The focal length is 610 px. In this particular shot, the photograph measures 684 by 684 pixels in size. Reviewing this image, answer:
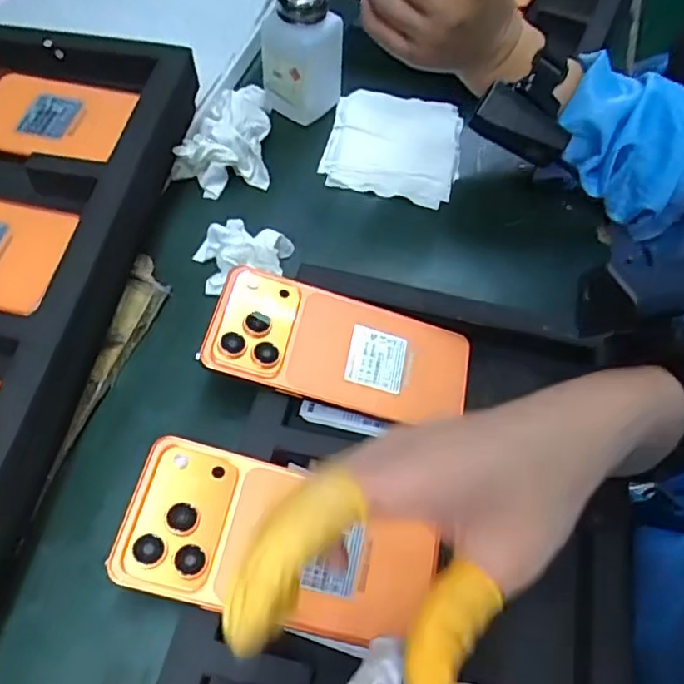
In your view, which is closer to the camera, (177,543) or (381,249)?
(177,543)

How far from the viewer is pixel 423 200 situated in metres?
0.486

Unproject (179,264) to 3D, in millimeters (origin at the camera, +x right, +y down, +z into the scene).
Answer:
(-120, -58, 448)

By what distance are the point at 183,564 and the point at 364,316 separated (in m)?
0.186

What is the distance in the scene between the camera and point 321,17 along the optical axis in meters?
0.447

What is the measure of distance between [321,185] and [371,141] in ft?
0.191

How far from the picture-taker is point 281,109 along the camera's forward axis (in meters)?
0.515

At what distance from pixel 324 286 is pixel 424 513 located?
0.243 metres

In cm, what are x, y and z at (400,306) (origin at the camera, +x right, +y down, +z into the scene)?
(3.9, -2.4, 40.3)

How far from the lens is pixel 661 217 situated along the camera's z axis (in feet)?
1.487

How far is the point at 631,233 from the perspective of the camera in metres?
0.465

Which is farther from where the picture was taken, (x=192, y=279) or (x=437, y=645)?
(x=192, y=279)

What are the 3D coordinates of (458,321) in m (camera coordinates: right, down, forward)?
(0.077, -0.013, 0.401)

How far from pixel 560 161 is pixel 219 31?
1.275 feet

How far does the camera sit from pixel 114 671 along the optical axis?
310 millimetres

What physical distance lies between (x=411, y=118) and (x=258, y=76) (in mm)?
137

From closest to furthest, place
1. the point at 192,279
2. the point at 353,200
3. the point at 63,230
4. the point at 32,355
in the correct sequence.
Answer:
the point at 32,355
the point at 63,230
the point at 192,279
the point at 353,200

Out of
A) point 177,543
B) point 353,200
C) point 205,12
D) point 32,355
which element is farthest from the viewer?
point 205,12

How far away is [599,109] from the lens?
0.423 metres

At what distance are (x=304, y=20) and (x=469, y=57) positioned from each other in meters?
0.125

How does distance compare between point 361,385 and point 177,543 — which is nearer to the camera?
point 177,543

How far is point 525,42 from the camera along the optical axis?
1.444 feet

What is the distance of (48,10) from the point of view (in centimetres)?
63.7
